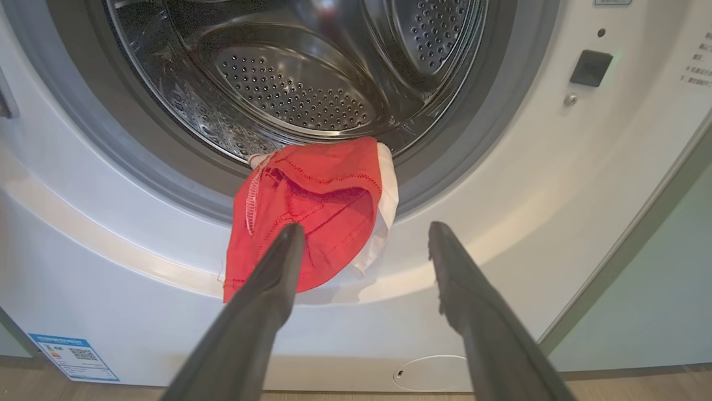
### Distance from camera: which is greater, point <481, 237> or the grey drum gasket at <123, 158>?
Point <481, 237>.

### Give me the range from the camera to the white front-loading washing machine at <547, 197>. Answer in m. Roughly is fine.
0.26 m.

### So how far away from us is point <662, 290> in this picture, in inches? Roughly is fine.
13 in.

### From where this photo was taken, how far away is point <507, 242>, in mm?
282 mm.

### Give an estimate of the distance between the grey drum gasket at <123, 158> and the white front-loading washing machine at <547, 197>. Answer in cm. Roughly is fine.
33 cm.

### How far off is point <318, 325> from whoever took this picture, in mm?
355 mm.

